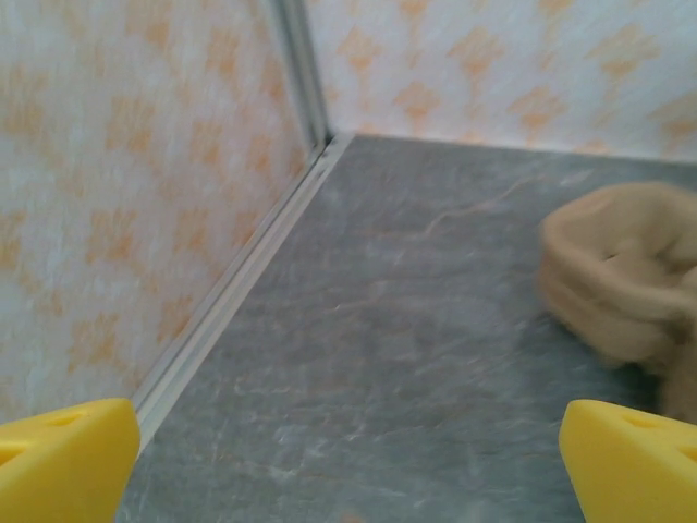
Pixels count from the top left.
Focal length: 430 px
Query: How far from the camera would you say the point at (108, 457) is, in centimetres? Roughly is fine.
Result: It's about 8 centimetres away.
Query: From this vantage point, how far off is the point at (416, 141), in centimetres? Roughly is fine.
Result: That's 55 centimetres.
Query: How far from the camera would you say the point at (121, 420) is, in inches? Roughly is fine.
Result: Depth: 3 inches.
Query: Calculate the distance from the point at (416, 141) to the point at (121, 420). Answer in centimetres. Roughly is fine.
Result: Around 52 centimetres, point to point.
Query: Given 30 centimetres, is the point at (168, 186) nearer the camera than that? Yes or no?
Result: no
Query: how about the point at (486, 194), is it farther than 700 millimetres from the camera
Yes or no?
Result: no
